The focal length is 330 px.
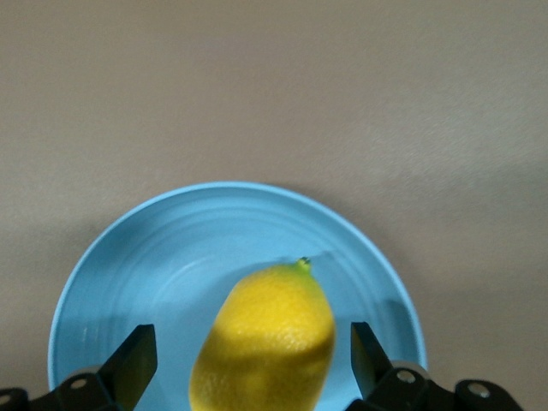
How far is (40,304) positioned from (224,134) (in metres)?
0.157

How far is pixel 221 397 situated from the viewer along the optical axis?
13.3 cm

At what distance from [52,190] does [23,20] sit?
0.106 metres

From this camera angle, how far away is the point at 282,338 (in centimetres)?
13.7

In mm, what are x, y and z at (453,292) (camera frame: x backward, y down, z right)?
(-190, 49, 103)

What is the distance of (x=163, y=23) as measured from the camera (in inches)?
7.74

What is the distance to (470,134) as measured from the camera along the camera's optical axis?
18.6 centimetres

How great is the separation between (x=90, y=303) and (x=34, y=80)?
0.141m

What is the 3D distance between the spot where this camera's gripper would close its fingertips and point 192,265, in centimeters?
5.2

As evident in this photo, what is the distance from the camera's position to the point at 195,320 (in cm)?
19.2

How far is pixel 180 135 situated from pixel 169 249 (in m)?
0.068

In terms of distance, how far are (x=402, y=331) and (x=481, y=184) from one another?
0.094 meters

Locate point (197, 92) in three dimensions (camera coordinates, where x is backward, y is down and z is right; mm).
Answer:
(-196, -68, -47)

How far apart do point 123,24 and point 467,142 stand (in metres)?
0.214

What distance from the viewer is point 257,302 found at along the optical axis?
0.147 metres

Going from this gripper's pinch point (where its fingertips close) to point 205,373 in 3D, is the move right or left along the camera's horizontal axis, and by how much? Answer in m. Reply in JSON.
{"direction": "left", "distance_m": 0.019}

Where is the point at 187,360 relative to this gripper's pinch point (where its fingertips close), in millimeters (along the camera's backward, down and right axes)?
(-29, 30, -41)

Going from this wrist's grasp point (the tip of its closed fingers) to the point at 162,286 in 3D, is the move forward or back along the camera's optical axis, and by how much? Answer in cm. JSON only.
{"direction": "forward", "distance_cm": 2.7}

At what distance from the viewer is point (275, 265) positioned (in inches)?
7.03

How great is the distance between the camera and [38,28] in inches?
7.95

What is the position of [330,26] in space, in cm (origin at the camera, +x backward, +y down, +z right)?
(-19.0, -10.4, 3.2)

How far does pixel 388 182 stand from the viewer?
0.191m
